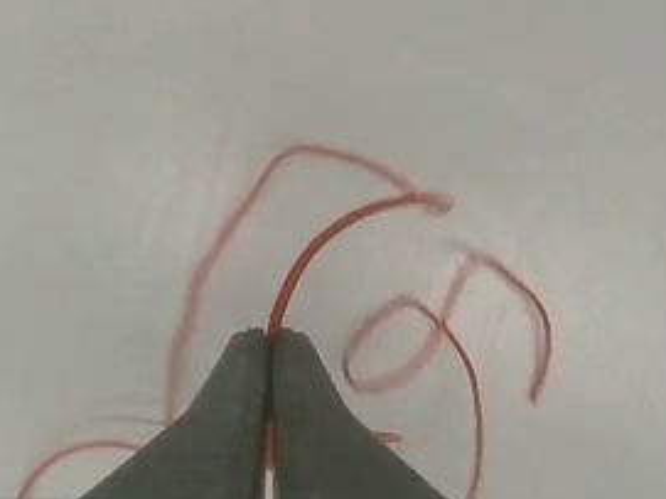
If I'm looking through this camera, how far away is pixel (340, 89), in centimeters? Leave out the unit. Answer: 33.1
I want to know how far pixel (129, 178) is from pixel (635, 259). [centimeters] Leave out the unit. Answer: 17.6
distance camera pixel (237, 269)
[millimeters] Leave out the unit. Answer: 332
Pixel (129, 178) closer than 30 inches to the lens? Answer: Yes.
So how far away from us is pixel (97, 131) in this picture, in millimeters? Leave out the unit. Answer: 330
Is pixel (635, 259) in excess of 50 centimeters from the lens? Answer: No.
